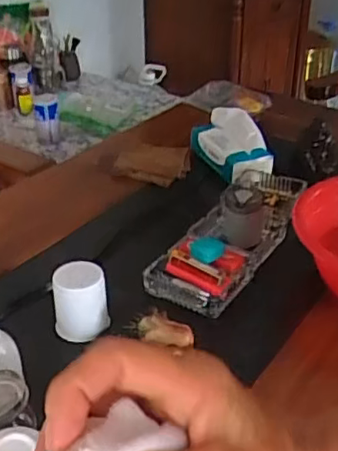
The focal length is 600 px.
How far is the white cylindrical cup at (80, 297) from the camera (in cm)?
75.8
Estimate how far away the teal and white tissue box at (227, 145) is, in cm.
115.0
